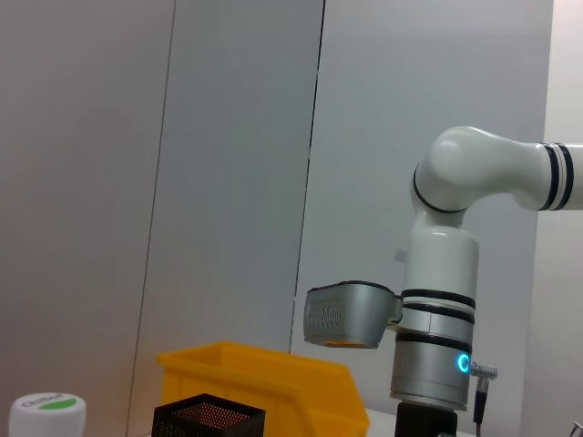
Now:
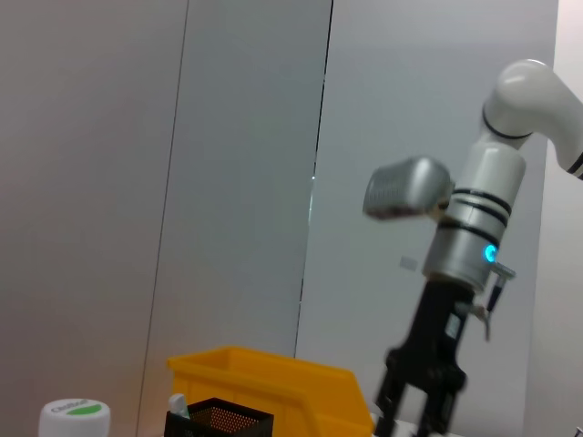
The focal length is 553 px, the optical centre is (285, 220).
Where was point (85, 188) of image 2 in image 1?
[70, 178]
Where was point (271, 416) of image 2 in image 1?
[263, 412]
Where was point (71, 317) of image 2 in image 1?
[57, 311]
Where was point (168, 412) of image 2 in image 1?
[157, 408]
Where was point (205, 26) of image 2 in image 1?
[195, 14]
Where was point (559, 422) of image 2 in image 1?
[556, 418]
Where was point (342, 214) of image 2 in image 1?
[336, 208]
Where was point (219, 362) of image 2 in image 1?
[212, 358]
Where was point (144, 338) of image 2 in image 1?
[134, 333]
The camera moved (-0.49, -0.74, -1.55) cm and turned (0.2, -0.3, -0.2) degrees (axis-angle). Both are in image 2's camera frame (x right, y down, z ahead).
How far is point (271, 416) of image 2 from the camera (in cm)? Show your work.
Match in image 1: (263, 412)
Lens distortion: small
Corrected for the turn = (263, 412) rotated by (-0.2, 0.3, 0.2) degrees = (265, 414)
Disparity in x = 265 - 271 = -6 px, too small to triangulate
Depth by eye ≈ 51.4 cm
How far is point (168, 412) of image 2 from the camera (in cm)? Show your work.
Match in image 1: (157, 408)
Lens distortion: small
Corrected for the turn = (157, 408) rotated by (-0.2, 0.3, 0.2) degrees = (159, 409)
Disparity in x = 159 - 168 = -9 px, too small to triangulate
Depth by eye ≈ 48.7 cm
